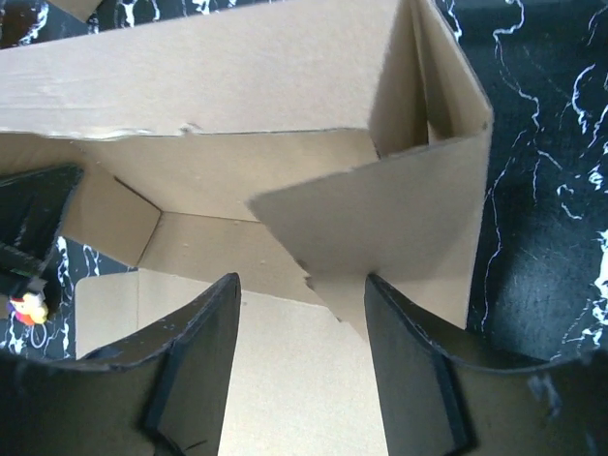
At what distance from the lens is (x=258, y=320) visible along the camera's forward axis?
0.313 meters

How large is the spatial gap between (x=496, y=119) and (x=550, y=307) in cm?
12.4

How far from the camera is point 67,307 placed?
422mm

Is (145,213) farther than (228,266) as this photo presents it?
Yes

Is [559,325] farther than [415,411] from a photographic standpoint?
Yes

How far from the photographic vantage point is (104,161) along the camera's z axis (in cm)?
29.1

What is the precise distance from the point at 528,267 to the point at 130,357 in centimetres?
24.1

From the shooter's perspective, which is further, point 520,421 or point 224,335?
point 224,335

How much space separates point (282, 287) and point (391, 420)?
0.201m

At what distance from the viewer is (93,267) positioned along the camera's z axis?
406 mm

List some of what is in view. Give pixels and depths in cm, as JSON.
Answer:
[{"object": "box floor", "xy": [293, 384], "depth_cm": 30.1}]

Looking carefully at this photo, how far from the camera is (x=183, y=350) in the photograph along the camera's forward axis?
0.263 feet

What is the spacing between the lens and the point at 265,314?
310 millimetres

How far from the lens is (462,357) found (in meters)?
0.068

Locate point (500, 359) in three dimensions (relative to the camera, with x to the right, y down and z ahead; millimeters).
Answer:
(35, 23, 66)

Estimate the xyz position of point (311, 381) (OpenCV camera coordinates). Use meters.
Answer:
(0.006, 0.121, 0.295)

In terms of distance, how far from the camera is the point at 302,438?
11.68 inches

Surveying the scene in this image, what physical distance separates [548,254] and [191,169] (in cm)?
24.1
